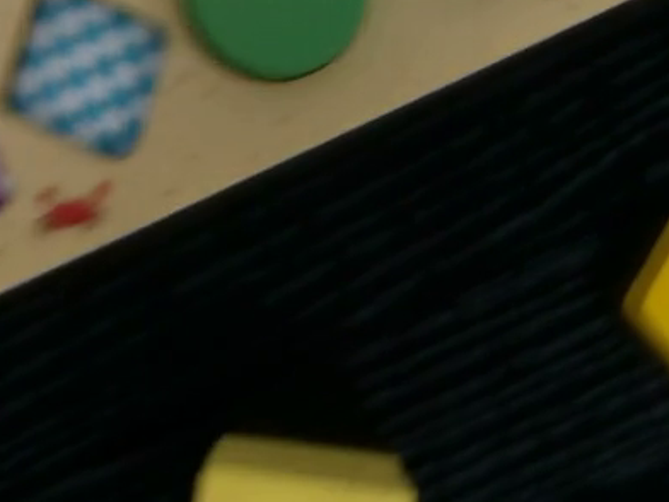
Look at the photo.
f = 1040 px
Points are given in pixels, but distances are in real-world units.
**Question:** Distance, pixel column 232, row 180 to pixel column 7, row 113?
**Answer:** 4.8 centimeters

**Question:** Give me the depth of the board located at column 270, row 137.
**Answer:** Somewhere near 22.8 centimeters.

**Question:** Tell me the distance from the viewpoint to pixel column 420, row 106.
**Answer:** That's 22.8 centimeters.

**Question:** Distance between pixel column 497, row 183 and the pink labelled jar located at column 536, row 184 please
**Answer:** No pink labelled jar in view, so I can't say.

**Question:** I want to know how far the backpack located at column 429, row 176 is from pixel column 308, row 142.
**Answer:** This photo doesn't show any backpack.

